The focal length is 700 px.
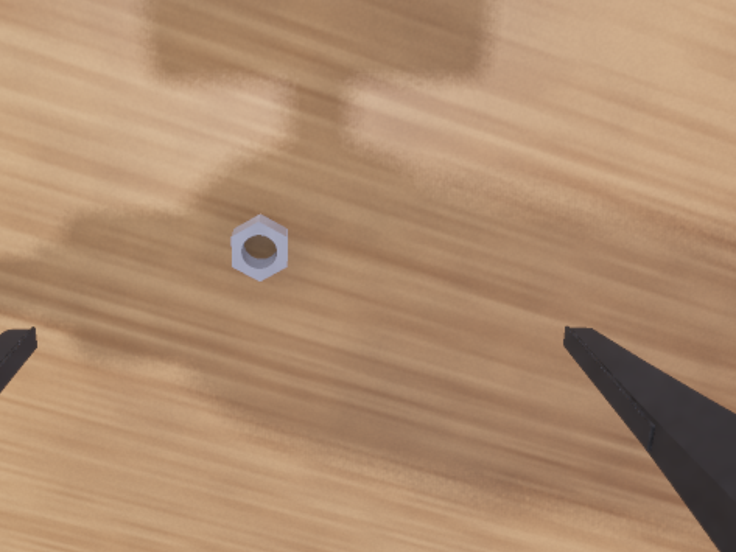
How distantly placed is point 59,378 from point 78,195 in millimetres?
50

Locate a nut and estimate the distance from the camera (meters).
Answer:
(252,263), 0.165 meters

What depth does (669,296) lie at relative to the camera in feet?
0.595

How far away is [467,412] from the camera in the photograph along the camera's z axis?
18.9cm

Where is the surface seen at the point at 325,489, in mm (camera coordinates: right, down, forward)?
(-12, 58, 194)

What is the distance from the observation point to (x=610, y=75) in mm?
160

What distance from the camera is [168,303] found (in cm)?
17.1

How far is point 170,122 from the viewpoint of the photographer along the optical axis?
0.155 metres

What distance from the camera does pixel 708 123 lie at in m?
0.166

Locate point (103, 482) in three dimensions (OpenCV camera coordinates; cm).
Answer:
(-7.2, 5.6, 18.8)

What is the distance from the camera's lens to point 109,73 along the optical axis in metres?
0.151

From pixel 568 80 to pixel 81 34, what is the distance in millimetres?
109

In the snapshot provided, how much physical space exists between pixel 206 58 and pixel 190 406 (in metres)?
0.089

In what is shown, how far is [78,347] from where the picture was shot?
17.3 centimetres
